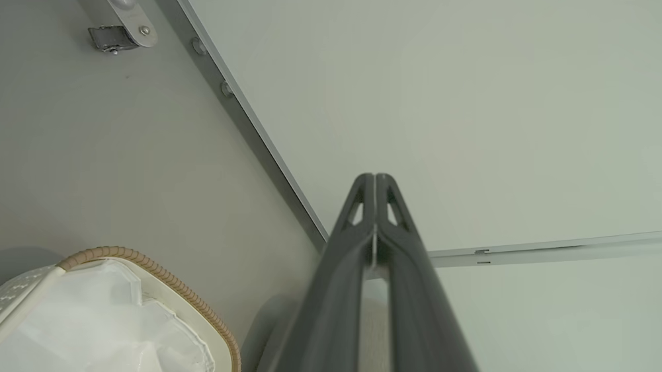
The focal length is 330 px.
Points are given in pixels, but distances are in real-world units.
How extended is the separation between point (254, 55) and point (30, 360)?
1.708 ft

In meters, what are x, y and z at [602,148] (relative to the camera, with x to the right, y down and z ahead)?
(0.509, -0.069, 0.540)

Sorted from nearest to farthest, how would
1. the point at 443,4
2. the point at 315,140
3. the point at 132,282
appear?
the point at 132,282 → the point at 443,4 → the point at 315,140

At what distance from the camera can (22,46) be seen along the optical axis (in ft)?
1.361

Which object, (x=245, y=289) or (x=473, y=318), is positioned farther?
(x=473, y=318)

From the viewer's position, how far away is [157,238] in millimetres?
551

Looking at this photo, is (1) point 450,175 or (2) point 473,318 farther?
(2) point 473,318

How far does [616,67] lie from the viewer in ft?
1.458

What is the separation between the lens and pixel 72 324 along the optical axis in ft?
1.218

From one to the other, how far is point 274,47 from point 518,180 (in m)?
0.557

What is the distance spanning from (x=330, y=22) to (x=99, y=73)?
0.365 meters

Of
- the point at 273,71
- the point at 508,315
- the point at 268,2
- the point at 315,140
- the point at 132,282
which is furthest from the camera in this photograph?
the point at 508,315

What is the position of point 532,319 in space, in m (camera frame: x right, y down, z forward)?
(0.606, 0.406, 0.921)

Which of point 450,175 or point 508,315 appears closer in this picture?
point 450,175

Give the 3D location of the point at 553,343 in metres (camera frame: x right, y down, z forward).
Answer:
(0.715, 0.512, 0.974)

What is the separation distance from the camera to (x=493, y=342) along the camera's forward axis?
3.442 feet

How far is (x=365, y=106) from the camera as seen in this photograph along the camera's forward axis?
2.013 feet

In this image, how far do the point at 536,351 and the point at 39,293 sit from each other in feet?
4.184

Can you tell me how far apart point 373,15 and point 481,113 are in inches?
10.33

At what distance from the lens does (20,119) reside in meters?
0.411

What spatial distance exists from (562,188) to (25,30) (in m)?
0.927

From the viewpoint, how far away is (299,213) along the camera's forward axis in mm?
935

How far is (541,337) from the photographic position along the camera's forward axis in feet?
3.174
